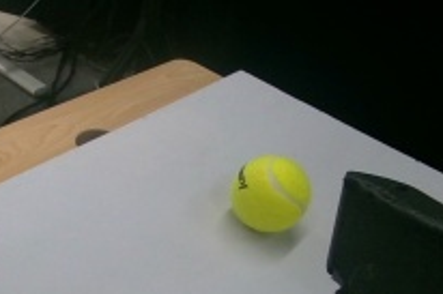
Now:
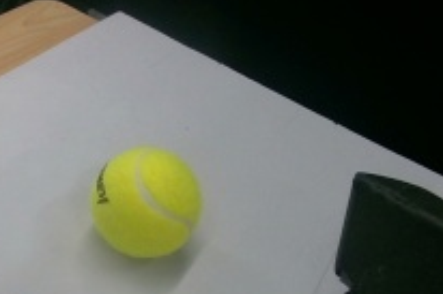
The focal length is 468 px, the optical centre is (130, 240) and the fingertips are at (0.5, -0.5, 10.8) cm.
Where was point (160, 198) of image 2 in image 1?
[284, 185]
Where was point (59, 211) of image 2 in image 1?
[203, 199]
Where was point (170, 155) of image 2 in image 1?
[291, 160]
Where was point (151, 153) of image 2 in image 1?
[278, 157]
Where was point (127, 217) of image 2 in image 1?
[261, 197]
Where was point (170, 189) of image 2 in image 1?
[292, 180]
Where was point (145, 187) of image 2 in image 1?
[274, 177]
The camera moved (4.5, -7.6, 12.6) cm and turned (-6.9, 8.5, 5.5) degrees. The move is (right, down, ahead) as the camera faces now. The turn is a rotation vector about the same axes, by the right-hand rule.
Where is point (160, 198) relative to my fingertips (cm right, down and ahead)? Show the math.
Same point in image 1: (284, 185)
Lens distortion: small
With the camera's turn undone = (284, 185) rotated by (6.9, -8.5, -5.5) degrees = (204, 119)
Parallax in y = 119 - 198 = -79 px
Pixels from centre = 119 - 240 = -121 px
Depth = (focal length * move down - pixels from centre * move ahead) / parallax = (468 * (-7.6) - (-121) * 12.6) / (-79) = (-3556.8 - (-1524.6)) / (-79) = -2032.2 / (-79) = 25.7 cm
Right of the camera = (x - centre x) * depth / focal length = (160 - 130) * 25.7 / 468 = 1.6 cm
Down from the camera = (y - centre y) * depth / focal length = (198 - 240) * 25.7 / 468 = -2.3 cm
Offset = (right, down, depth) - fingertips = (1.6, -2.3, 25.7) - (0.5, -0.5, 10.8) = (1.1, -1.8, 14.9) cm
Would closing now pinch that exact spot? no
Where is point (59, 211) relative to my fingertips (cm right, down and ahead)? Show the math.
Same point in image 1: (203, 199)
Lens distortion: small
With the camera's turn undone = (203, 199) rotated by (6.9, -8.5, -5.5) degrees = (127, 139)
Parallax in y = 139 - 211 = -72 px
Pixels from centre = 139 - 240 = -101 px
Depth = (focal length * move down - pixels from centre * move ahead) / parallax = (468 * (-7.6) - (-101) * 12.6) / (-72) = (-3556.8 - (-1272.6)) / (-72) = -2284.2 / (-72) = 31.7 cm
Right of the camera = (x - centre x) * depth / focal length = (59 - 130) * 31.7 / 468 = -4.8 cm
Down from the camera = (y - centre y) * depth / focal length = (211 - 240) * 31.7 / 468 = -2.0 cm
Offset = (right, down, depth) - fingertips = (-4.8, -2.0, 31.7) - (0.5, -0.5, 10.8) = (-5.3, -1.5, 20.9) cm
Would closing now pinch that exact spot? no
